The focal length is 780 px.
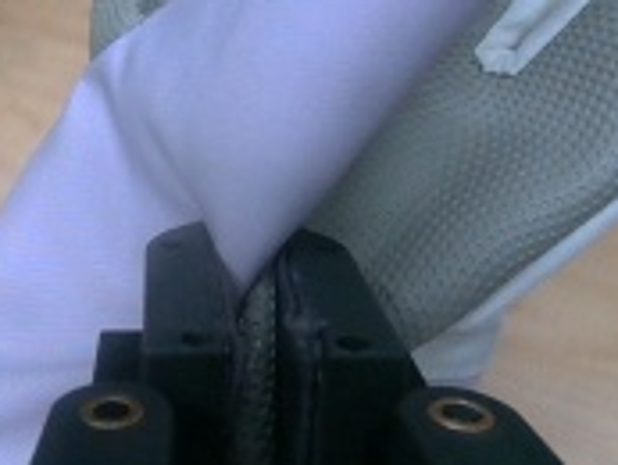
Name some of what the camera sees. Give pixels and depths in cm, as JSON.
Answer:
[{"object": "white glove", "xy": [337, 26], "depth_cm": 8.5}]

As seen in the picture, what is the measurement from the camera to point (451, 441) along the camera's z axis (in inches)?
2.71

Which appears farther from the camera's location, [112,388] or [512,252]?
[512,252]

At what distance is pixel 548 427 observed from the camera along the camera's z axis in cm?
22.9

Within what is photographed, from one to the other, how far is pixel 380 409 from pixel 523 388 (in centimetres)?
16.8

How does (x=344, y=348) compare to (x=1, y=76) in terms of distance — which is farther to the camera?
(x=1, y=76)

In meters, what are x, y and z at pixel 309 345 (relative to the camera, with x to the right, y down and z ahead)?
(0.000, 0.012, 0.080)

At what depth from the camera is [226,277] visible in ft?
0.304

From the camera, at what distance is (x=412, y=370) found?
7.9 cm

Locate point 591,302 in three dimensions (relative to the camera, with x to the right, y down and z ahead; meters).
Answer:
(0.084, 0.021, 0.255)

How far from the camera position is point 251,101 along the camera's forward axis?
0.088m

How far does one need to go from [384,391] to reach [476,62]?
60mm

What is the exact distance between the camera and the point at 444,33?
88 millimetres

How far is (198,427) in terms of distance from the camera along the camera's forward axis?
0.076 meters

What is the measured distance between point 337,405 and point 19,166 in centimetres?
21.9

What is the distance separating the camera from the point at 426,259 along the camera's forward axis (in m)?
0.104

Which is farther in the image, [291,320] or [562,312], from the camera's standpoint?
[562,312]
